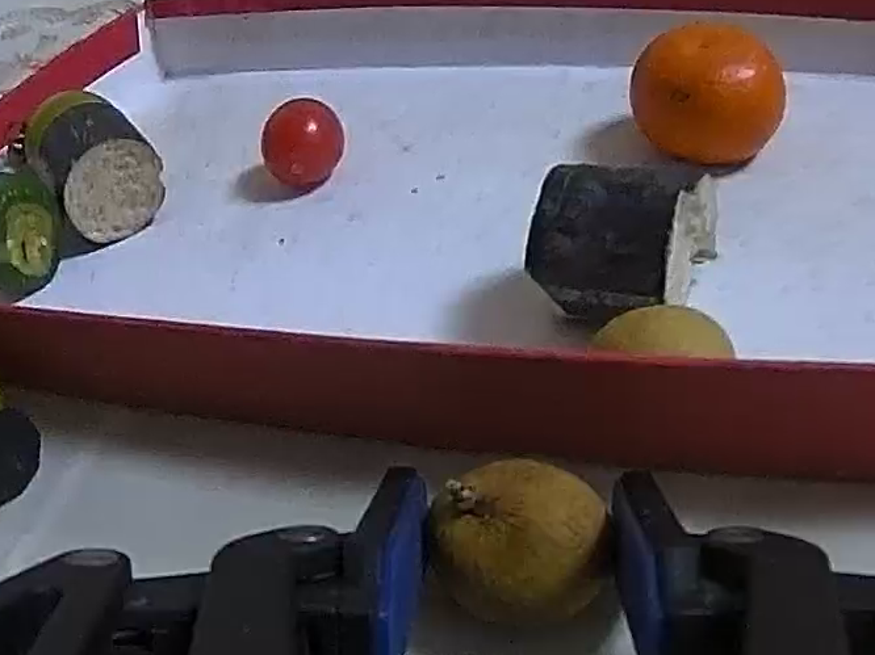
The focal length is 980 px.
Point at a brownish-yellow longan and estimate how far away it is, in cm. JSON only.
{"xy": [520, 538], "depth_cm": 13.1}
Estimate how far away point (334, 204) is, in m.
0.28
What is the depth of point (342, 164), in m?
0.30
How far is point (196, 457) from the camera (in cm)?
19.9
